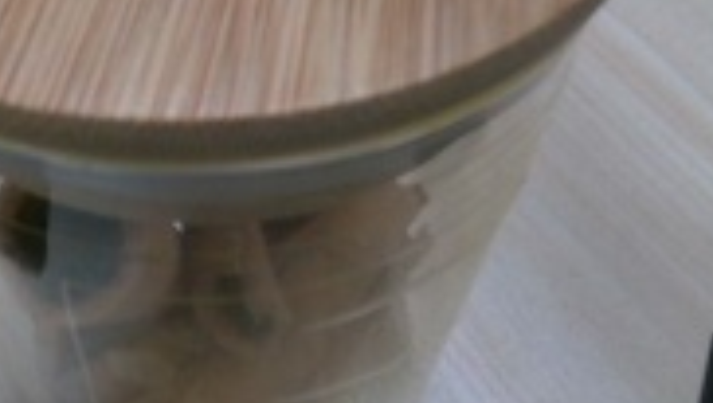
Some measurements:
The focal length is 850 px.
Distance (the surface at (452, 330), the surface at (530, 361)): 0.013 metres
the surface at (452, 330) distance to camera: 0.138 metres
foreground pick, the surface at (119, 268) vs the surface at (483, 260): the surface at (119, 268)
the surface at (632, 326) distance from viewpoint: 0.143 metres
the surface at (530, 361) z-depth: 0.137 metres
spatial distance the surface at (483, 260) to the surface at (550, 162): 0.026 metres
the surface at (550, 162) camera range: 0.162 metres
